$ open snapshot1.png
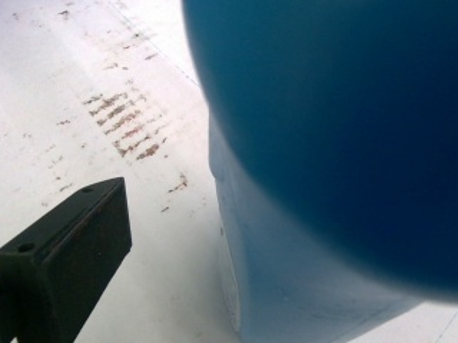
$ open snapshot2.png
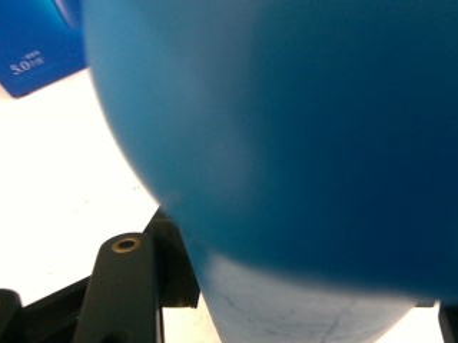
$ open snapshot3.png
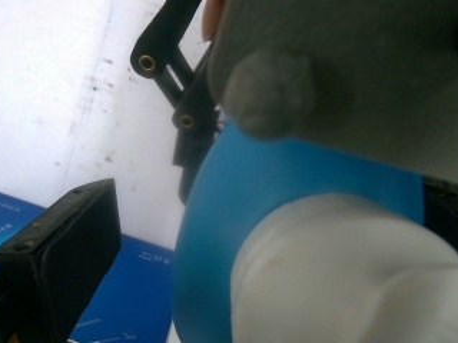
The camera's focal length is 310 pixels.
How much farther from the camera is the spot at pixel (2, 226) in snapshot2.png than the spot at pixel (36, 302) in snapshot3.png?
21.6 centimetres
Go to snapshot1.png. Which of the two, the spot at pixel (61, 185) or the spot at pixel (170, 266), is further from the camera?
the spot at pixel (61, 185)
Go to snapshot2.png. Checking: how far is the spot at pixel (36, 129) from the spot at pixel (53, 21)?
roughly 11.5 centimetres
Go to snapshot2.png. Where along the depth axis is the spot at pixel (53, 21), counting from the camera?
roughly 33.8 centimetres
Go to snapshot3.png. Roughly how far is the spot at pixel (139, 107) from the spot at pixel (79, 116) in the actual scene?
roughly 6.6 centimetres
